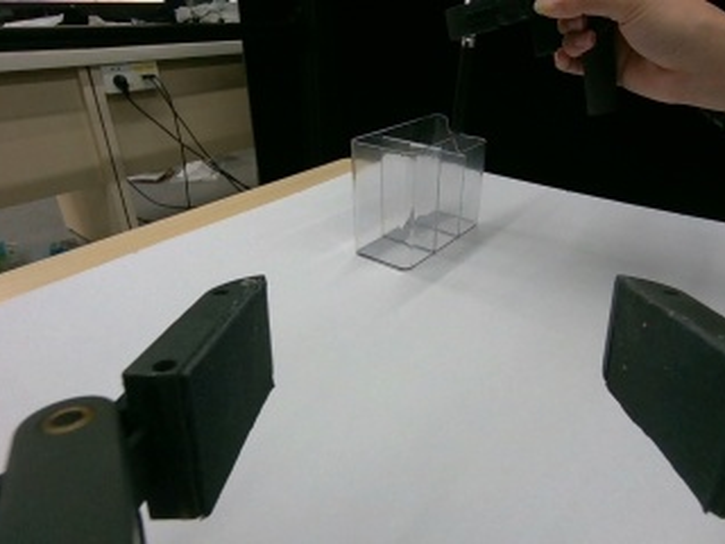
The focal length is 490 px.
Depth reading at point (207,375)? 7.2 centimetres
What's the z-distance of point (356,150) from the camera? 38.6 centimetres
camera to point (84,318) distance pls 35.6 centimetres
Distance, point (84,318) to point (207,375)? 33.1 centimetres
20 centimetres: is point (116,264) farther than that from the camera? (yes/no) Yes
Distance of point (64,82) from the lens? 142.2 centimetres
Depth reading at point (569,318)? 34.4 centimetres
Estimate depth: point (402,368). 30.1 centimetres
